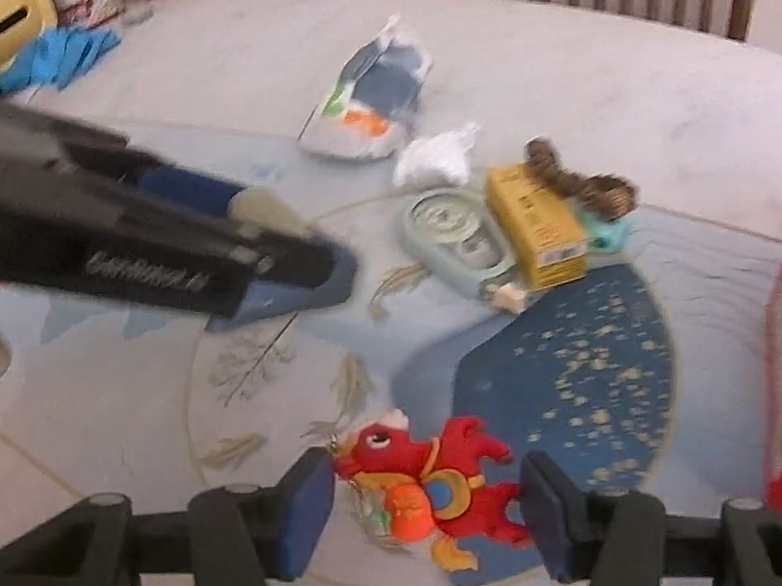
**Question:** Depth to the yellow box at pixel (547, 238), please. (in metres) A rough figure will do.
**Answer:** 0.30 m

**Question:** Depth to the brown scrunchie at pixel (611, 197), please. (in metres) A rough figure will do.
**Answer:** 0.31 m

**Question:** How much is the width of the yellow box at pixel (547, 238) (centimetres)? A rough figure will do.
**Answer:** 4 cm

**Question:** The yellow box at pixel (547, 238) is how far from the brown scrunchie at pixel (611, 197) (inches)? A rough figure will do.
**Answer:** 2 in

